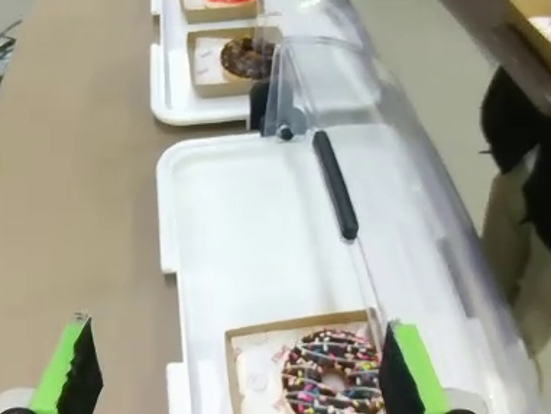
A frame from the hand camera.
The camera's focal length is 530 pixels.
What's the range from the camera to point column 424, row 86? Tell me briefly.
Roughly 84.5 inches.
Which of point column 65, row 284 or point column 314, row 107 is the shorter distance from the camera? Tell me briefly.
Point column 65, row 284.
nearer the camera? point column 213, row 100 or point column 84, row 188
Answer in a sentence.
The nearer one is point column 84, row 188.
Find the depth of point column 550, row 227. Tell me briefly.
Depth: 26.0 inches.
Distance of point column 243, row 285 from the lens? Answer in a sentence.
I'd say 20.7 inches.
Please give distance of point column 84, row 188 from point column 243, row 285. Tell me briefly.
Estimated: 9.3 inches.
